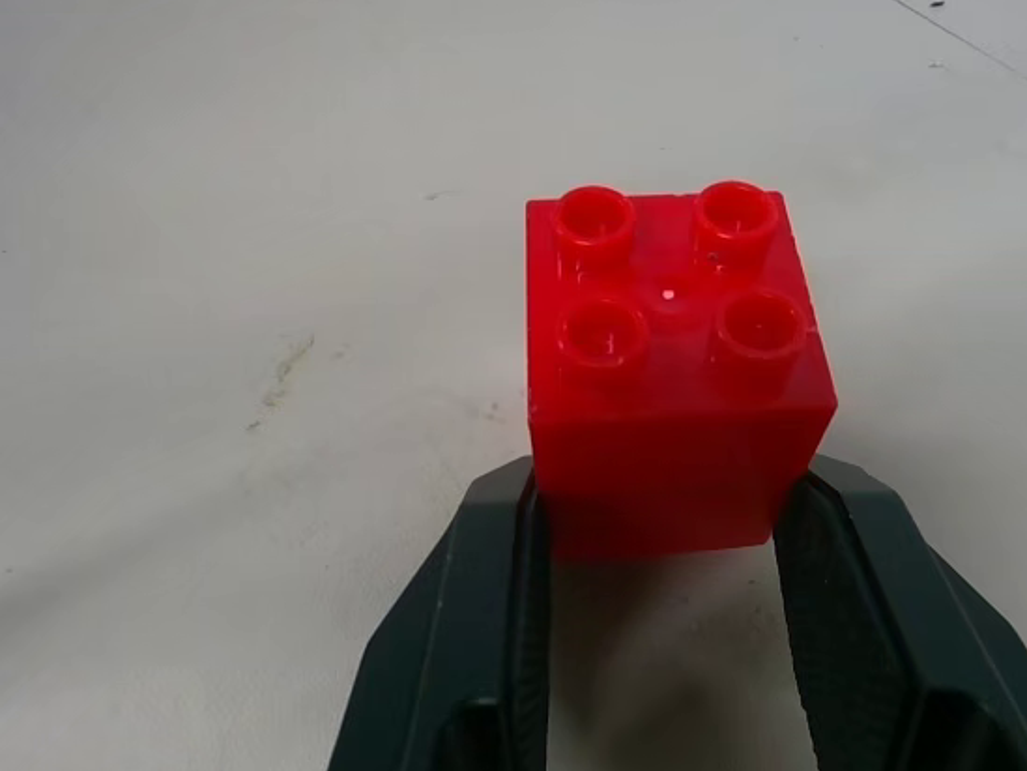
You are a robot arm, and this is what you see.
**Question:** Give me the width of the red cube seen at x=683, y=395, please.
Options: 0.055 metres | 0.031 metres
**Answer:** 0.031 metres

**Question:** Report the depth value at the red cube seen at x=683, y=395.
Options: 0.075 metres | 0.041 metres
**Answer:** 0.075 metres

